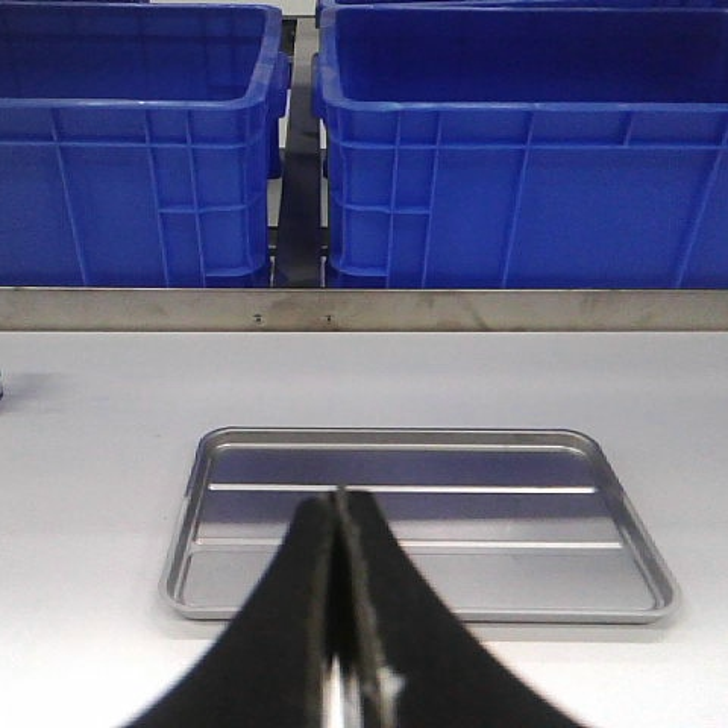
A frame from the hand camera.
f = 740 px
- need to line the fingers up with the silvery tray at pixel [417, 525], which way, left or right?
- right
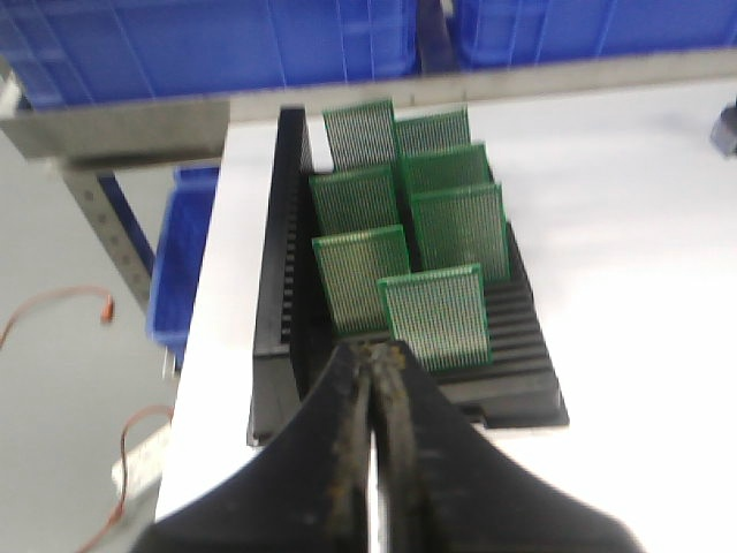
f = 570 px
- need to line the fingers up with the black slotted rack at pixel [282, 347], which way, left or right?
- left
